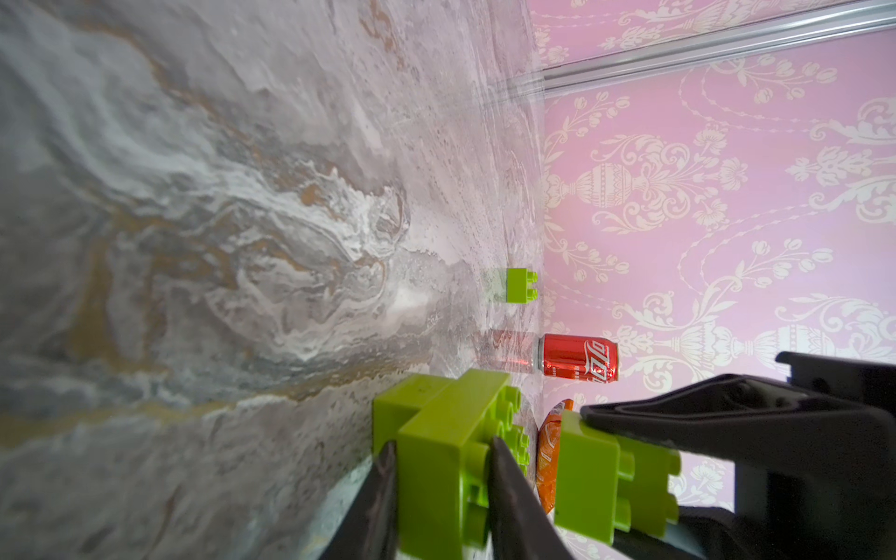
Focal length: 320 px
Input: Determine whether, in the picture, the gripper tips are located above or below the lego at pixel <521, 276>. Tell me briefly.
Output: The gripper tips appear below the lego at pixel <521, 276> in the picture.
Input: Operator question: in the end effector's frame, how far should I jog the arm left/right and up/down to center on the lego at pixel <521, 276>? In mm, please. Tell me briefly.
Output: Shift 72 mm right and 48 mm down.
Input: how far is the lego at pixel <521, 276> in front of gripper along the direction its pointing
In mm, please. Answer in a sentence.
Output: Counting only the direction the gripper points, the lego at pixel <521, 276> is ahead of the jaw tips by 203 mm.
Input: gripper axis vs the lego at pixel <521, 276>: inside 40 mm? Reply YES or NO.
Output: NO
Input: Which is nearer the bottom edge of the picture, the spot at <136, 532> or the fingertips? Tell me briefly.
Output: The spot at <136, 532> is nearer the bottom of the picture than the fingertips.
